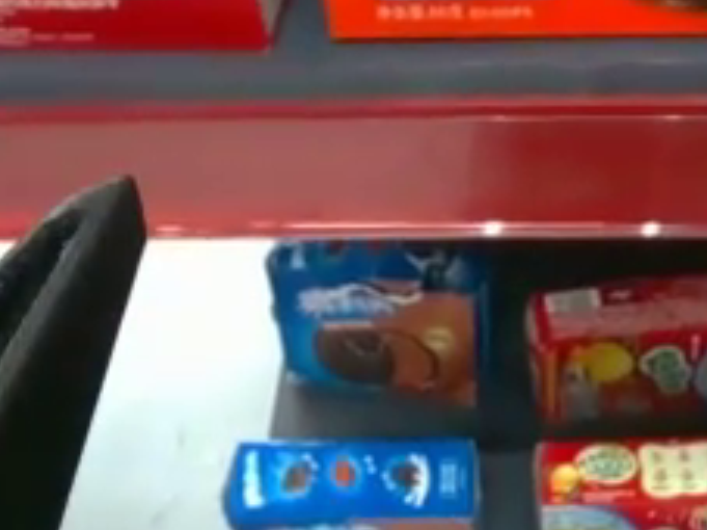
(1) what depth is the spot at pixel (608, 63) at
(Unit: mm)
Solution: 256
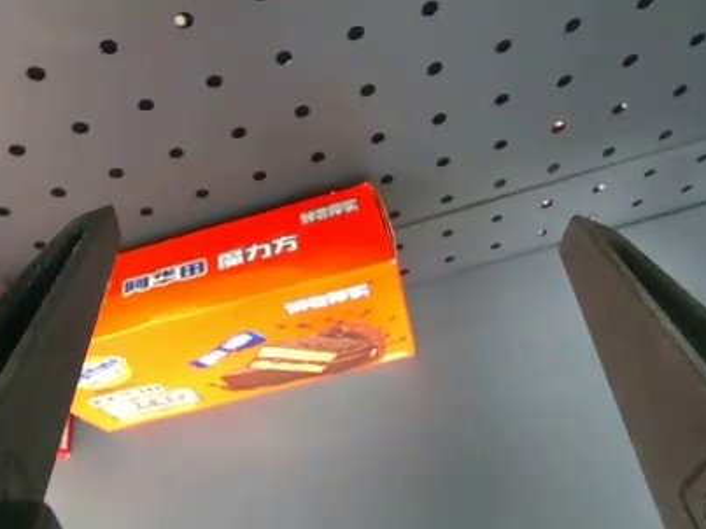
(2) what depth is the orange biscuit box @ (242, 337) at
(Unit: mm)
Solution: 246
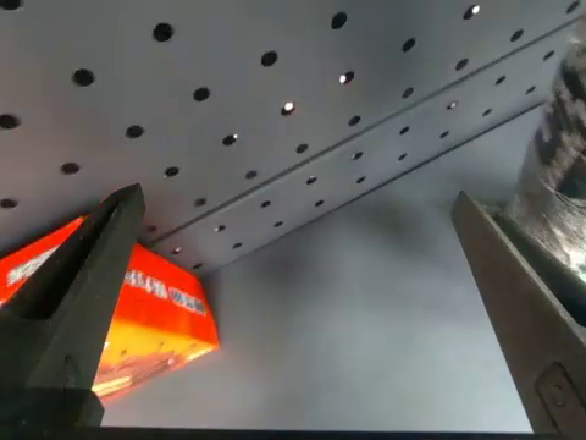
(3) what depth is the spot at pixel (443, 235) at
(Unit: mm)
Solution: 212
